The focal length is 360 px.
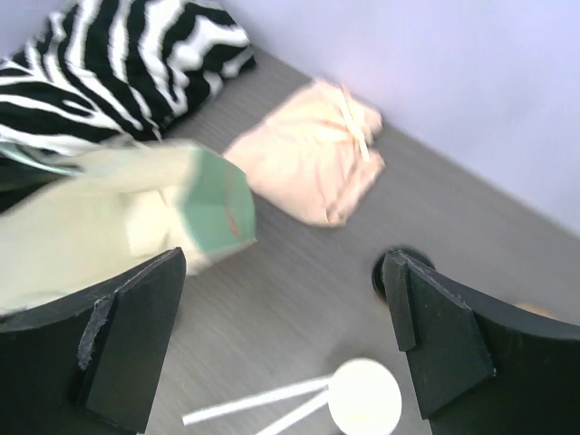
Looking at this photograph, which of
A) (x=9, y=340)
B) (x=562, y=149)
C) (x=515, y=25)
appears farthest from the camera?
(x=562, y=149)

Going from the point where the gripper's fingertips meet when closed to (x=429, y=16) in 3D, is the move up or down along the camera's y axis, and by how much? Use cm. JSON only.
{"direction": "up", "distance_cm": 29.4}

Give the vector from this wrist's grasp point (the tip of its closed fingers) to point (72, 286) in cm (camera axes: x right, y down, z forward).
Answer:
(-21.5, 5.2, 20.1)

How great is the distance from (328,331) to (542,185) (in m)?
0.41

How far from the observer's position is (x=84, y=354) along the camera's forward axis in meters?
0.08

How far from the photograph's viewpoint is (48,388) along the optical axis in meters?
0.07

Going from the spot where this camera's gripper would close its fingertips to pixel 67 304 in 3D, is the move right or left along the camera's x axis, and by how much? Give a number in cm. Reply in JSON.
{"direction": "left", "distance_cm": 5.2}

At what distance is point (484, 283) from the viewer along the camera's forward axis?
56.5 centimetres

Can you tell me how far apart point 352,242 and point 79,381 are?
55.5 cm

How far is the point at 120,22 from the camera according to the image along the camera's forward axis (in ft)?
2.10

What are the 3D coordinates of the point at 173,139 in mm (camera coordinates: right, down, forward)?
(-244, -162, 733)

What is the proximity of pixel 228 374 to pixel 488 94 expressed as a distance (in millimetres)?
568

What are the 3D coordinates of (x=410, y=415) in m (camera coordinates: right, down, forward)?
(0.168, 0.281, 0.498)

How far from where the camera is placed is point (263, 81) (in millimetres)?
779

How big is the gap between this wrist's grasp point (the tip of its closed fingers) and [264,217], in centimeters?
49.7

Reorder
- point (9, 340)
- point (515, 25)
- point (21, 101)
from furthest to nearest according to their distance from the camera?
point (21, 101) → point (515, 25) → point (9, 340)

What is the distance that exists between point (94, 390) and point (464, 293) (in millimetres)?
98

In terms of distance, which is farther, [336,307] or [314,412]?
[336,307]

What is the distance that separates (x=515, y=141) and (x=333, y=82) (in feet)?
1.19

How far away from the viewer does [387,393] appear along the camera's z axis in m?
0.43

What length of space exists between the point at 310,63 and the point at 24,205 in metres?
0.59

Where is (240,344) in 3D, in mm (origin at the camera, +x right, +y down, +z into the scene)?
(-80, 201, 557)

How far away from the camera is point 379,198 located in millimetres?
642

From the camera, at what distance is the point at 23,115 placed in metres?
0.57

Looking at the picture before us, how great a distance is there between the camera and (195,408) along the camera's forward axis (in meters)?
0.52

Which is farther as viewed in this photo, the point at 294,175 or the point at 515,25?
the point at 294,175

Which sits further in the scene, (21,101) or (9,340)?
(21,101)
